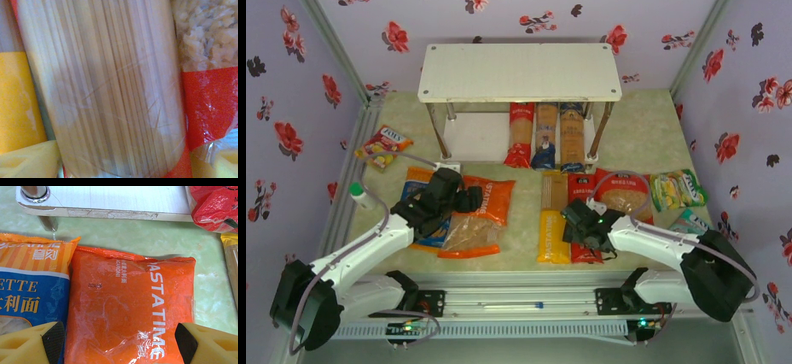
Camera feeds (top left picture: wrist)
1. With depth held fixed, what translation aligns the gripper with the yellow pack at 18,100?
Lining the jaws up with the yellow pack at 18,100 requires a translation of 5.6 cm to the left and 3.4 cm up.
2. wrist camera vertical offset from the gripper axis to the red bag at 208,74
Relative to where the jaws point in the wrist view, the red bag at 208,74 is 5.0 cm up.
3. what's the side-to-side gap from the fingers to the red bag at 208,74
The lateral move that lines the hand up with the red bag at 208,74 is 4.0 cm to the right.
